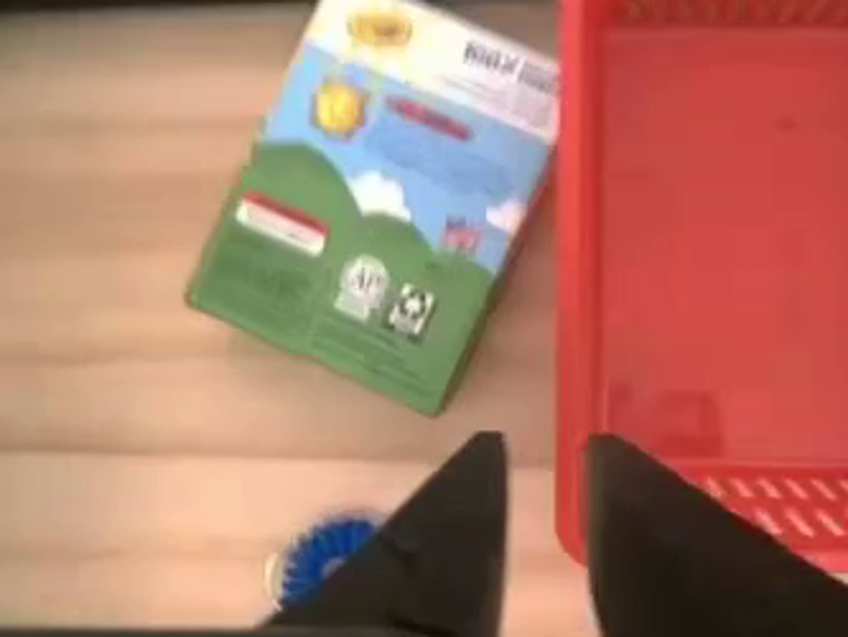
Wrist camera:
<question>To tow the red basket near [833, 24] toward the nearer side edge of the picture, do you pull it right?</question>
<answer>yes</answer>
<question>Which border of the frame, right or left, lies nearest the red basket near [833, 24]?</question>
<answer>right</answer>
